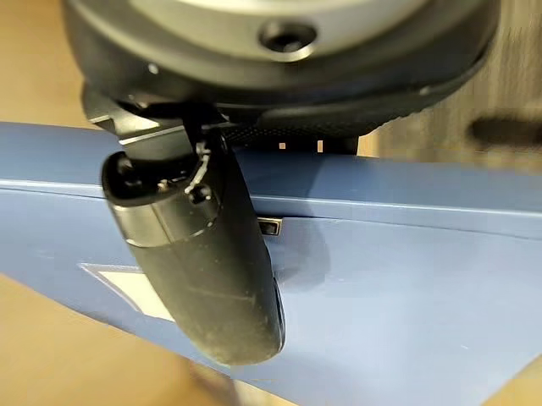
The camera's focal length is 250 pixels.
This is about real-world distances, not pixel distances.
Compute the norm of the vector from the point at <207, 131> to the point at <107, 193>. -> 2.8 centimetres
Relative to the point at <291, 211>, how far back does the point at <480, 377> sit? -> 6.0 centimetres
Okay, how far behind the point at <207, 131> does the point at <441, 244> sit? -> 2.4 centimetres
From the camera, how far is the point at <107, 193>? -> 6.1 centimetres
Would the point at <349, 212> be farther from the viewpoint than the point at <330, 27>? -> yes
